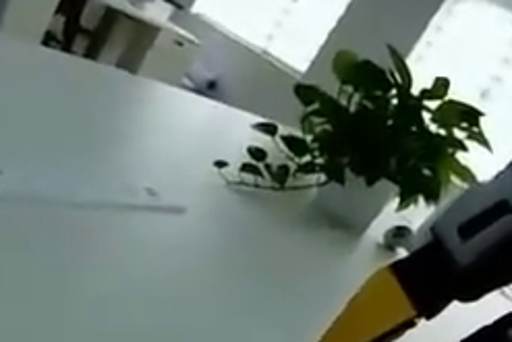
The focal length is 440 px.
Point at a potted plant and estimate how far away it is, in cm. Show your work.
Pixel: (374, 139)
Endpoints: (295, 85), (411, 204)
Apparent span = √((411 − 295)² + (204 − 85)²) = 166 px
Real span ≈ 32.3 cm
Distance = focal length × real span ÷ apparent span = 440 × 32.3 ÷ 166 = 85.6 cm
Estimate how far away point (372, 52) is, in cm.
281.0
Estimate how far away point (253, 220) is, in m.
0.645
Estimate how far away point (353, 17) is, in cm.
291.3
